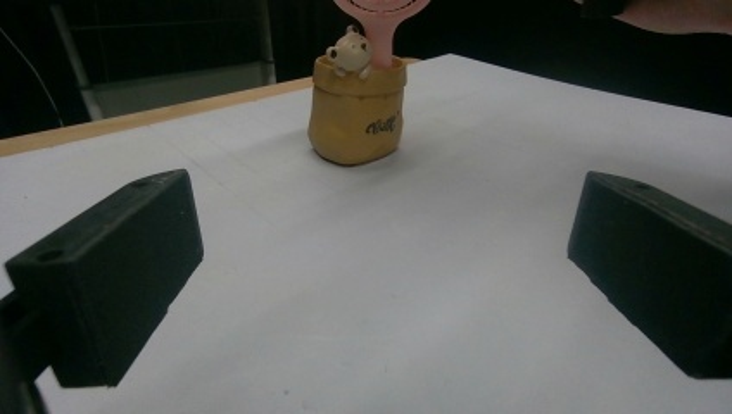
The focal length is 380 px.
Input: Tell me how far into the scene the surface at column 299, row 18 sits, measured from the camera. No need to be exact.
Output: 179 centimeters
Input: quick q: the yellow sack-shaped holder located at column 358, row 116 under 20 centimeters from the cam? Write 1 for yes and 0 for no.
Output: 0
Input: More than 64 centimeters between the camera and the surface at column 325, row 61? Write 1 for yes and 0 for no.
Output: 0
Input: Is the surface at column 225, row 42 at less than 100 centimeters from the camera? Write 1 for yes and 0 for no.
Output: 0
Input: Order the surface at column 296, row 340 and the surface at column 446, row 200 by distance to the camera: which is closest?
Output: The surface at column 296, row 340
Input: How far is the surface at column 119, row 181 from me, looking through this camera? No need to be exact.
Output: 28 centimeters
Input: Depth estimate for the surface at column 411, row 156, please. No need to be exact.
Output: 34 centimeters
